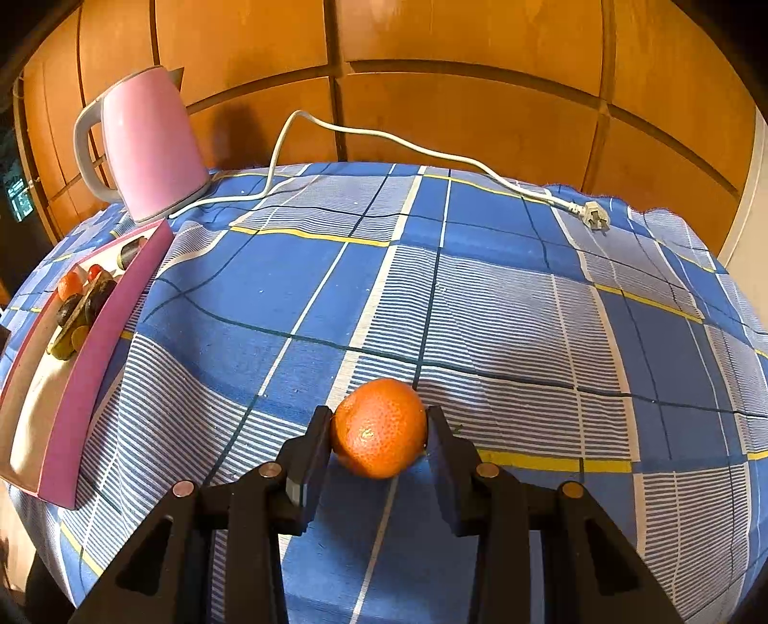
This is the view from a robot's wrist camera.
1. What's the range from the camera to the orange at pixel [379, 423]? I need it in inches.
4.0
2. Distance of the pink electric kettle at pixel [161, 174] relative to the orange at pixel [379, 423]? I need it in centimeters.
42.5
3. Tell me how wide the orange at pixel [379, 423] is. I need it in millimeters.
38
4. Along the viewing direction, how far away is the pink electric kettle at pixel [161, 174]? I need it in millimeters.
277
